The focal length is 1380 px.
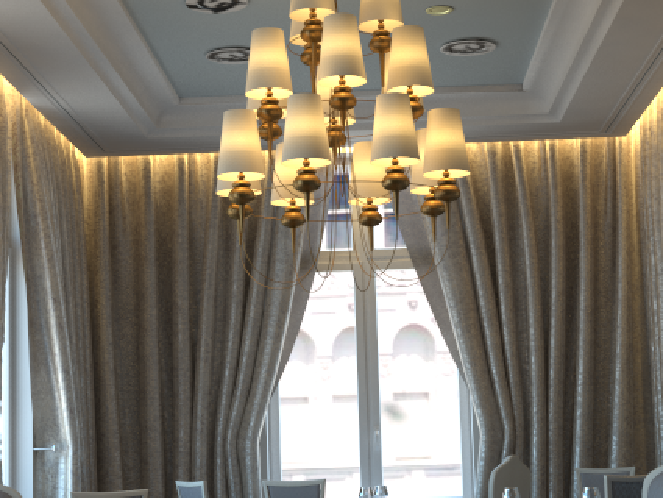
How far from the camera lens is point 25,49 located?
9.38 meters

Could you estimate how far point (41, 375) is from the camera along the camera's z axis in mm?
11202

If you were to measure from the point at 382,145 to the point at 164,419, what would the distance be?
6161 mm

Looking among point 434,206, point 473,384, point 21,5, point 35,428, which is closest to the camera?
point 434,206

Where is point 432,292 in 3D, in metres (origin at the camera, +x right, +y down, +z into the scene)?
(0.93, 0.40, 12.62)

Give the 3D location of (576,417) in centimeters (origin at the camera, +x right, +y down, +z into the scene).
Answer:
(217, 149, 1220)

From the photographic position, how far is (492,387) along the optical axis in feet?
40.3

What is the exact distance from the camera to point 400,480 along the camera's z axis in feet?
62.4

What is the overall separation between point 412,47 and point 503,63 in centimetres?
367

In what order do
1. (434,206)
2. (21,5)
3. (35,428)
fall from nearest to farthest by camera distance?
(434,206) → (21,5) → (35,428)

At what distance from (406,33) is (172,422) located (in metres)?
6.06

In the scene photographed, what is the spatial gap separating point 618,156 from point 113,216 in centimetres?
468

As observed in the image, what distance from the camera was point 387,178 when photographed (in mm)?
7110

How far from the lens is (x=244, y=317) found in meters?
12.7

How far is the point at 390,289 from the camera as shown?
19412mm

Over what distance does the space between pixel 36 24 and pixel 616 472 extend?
5.62m

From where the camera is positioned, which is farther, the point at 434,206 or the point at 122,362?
the point at 122,362

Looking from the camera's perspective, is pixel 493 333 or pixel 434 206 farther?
pixel 493 333

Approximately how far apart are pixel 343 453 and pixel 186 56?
962 centimetres

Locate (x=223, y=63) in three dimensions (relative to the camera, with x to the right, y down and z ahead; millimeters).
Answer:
(-831, -1433, 10725)

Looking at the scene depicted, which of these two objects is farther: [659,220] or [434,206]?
[659,220]

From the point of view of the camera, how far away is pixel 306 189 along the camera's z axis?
707 cm

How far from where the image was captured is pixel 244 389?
12.3 meters
